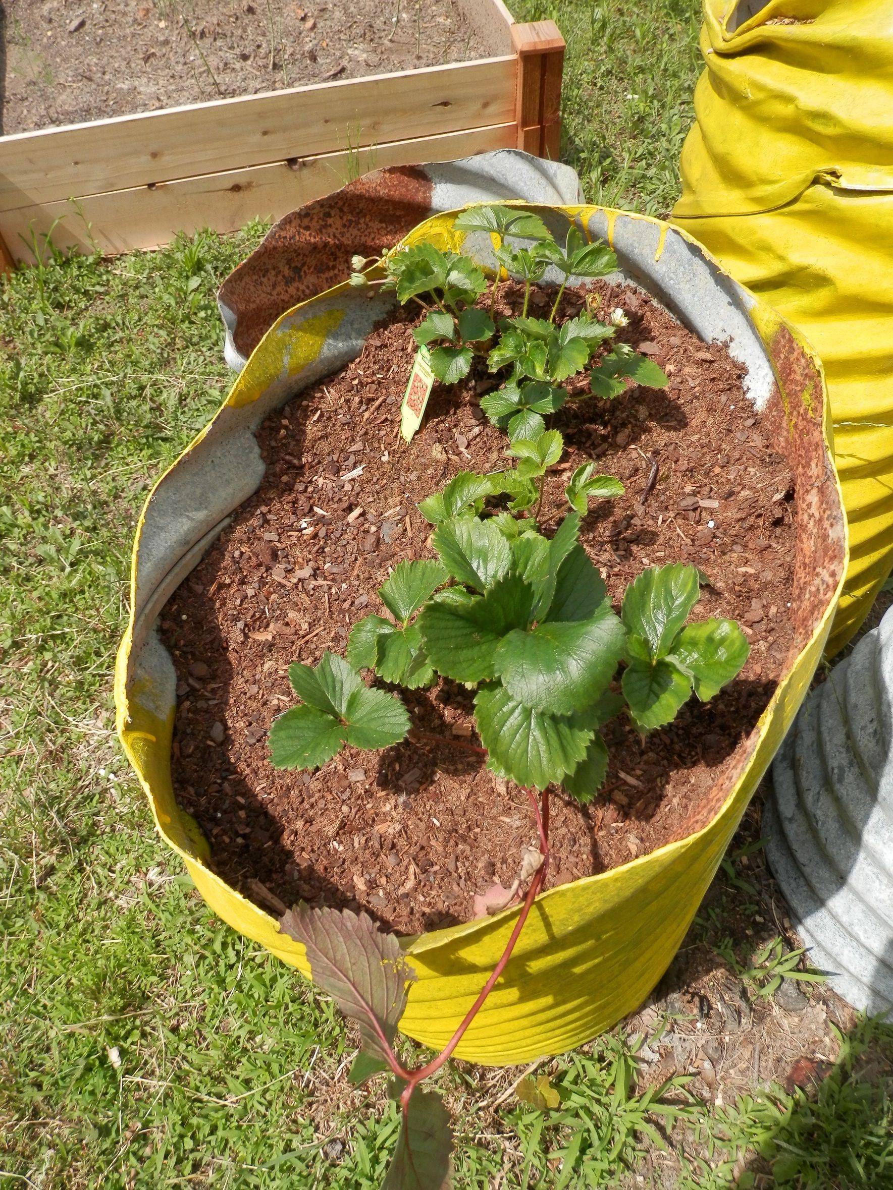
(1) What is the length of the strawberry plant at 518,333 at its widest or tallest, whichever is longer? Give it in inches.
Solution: 10.9 in
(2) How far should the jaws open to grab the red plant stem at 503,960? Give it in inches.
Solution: 0.2 in
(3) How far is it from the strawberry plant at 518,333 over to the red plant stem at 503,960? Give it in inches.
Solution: 20.5 in
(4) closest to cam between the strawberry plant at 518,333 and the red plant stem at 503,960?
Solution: the red plant stem
